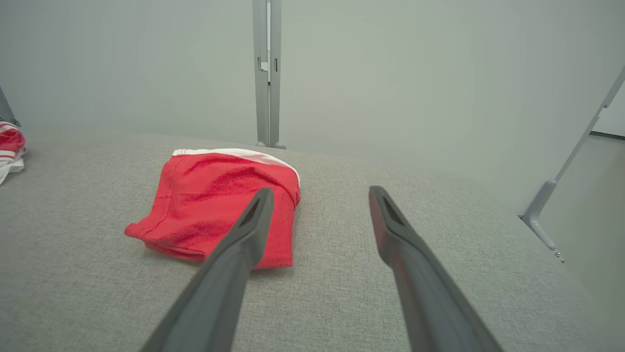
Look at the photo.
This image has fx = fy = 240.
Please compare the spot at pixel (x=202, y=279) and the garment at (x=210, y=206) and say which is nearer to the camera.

the spot at pixel (x=202, y=279)

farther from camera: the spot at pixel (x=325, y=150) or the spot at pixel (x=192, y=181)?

the spot at pixel (x=325, y=150)

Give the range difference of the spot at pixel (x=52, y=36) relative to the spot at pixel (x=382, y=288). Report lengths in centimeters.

48.1 centimeters

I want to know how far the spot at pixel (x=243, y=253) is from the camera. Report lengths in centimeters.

7.8 centimeters

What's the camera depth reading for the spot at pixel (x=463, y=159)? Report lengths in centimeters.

79.0 centimeters

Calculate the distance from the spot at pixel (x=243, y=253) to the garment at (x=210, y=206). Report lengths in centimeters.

18.6 centimeters

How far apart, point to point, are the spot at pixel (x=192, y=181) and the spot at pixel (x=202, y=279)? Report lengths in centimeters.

22.9 centimeters

